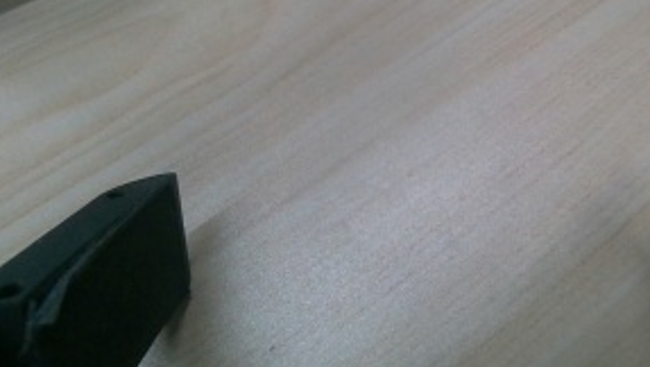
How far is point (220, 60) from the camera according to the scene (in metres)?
0.125

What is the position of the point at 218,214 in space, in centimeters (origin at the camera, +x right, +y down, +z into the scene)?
(-2.2, 0.6, 10.9)

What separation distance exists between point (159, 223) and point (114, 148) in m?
0.046

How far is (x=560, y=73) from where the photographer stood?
0.115 metres

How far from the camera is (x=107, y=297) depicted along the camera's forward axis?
67mm

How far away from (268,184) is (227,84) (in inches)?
1.15

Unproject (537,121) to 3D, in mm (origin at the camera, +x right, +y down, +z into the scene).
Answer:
(50, -15, 110)

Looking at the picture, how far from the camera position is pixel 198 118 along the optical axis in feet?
0.389

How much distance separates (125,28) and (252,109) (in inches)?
1.72

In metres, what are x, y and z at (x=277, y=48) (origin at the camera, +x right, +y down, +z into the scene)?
(-0.012, -0.034, 0.125)

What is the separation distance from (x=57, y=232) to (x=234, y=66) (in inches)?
2.62

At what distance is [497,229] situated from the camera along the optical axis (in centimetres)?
10.1

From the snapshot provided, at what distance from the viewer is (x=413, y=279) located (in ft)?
0.325

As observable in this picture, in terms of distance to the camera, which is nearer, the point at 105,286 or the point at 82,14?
the point at 105,286

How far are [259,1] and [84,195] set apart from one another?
65 millimetres

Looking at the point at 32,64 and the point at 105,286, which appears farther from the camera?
the point at 32,64

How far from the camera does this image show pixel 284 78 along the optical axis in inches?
4.76

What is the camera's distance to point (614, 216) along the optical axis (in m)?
0.100

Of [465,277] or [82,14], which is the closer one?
[465,277]

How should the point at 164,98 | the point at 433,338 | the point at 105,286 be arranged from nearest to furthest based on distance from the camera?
the point at 105,286 < the point at 433,338 < the point at 164,98

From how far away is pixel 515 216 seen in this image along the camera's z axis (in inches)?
4.01

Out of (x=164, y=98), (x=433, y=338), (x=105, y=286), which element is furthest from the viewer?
(x=164, y=98)

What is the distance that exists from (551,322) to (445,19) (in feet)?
0.256
